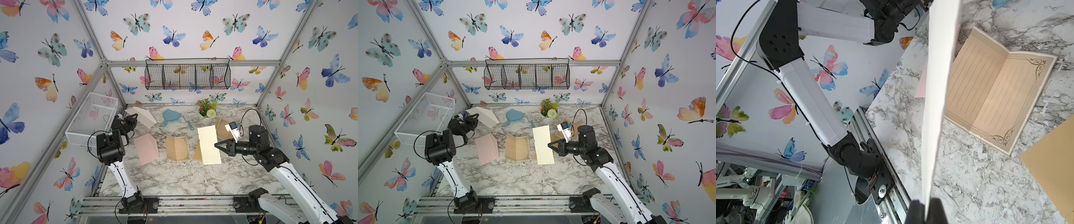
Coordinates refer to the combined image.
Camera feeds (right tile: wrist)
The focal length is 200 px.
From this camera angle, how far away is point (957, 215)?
36.2cm

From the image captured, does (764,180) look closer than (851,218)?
No

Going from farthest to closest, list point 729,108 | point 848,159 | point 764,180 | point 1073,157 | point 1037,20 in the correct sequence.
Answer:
point 764,180, point 729,108, point 848,159, point 1037,20, point 1073,157

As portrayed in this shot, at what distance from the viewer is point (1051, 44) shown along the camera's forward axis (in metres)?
0.330

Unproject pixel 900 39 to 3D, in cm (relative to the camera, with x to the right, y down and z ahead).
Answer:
(2.7, -28.0, 80.7)

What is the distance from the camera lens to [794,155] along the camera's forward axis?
815 millimetres

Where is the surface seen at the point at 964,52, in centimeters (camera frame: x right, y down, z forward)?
(14.6, -11.5, 39.3)

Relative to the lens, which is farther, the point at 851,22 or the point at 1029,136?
the point at 851,22

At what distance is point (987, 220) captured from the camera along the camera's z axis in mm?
320

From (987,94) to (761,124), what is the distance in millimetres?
722

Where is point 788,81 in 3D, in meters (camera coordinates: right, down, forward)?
(-0.195, -0.055, 0.398)

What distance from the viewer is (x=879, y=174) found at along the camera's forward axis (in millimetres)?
562

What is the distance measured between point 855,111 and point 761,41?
510 millimetres

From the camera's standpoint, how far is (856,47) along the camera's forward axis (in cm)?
76.1

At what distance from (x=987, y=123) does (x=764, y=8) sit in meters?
0.637

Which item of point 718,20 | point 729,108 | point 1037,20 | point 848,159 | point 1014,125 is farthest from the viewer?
point 729,108

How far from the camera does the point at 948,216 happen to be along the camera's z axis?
1.232ft

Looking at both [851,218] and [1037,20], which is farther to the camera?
[851,218]

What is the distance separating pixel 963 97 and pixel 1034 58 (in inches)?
5.81

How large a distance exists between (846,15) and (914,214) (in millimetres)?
452

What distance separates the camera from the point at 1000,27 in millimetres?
438

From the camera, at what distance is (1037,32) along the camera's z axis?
1.180ft

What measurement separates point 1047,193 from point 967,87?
0.217 m
